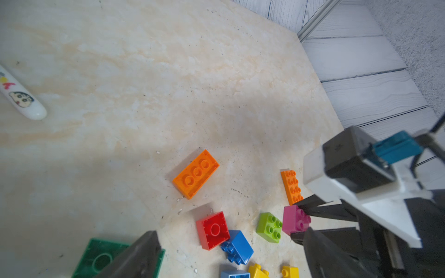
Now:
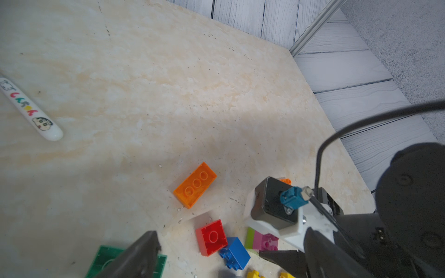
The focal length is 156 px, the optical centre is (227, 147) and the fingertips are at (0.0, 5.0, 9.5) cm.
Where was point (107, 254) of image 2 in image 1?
[99, 247]
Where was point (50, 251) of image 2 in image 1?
[35, 243]
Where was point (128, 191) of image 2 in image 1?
[122, 179]
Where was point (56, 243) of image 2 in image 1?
[41, 234]
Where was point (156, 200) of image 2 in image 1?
[154, 189]
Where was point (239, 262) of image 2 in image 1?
[242, 256]
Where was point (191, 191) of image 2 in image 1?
[192, 181]
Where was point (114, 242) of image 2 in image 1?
[106, 235]
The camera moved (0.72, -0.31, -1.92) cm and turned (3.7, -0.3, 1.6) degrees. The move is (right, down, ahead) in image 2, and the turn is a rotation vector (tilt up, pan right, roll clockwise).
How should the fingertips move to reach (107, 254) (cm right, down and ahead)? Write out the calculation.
In image 1: (99, 247)
Lens distortion: small, but non-square pixels can throw off triangulation
Estimated depth ≈ 15.0 cm
Right of the camera ≈ -11.6 cm
Down from the camera ≈ 9.6 cm
Offset = (right, down, depth) − fingertips = (-11.6, 9.6, 15.0) − (0.0, 5.0, 9.5) = (-11.6, 4.6, 5.5) cm
Is that point where the fingertips would close? no
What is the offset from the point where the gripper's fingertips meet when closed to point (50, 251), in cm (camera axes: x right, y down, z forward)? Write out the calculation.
In image 1: (35, 243)
Lens distortion: small
Without the rotation = (35, 243) rotated by (-3.7, 0.3, -1.6) degrees = (32, 262)
Shift in x = 32 − 50 = -18 px
Pixels from centre = 32 − 227 = -195 px
Depth = (focal length × move right − pixels from centre × move ahead) ÷ shift = (156 × 0.72 − (-195) × (-1.92)) ÷ (-18) = (112.32 − 374.4) ÷ (-18) = -262.08 ÷ (-18) = 14.6 cm
Right of the camera ≈ -16.7 cm
Down from the camera ≈ 9.1 cm
Offset = (right, down, depth) − fingertips = (-16.7, 9.1, 14.6) − (0.0, 5.0, 9.5) = (-16.7, 4.1, 5.1) cm
Is that point where the fingertips would close? no
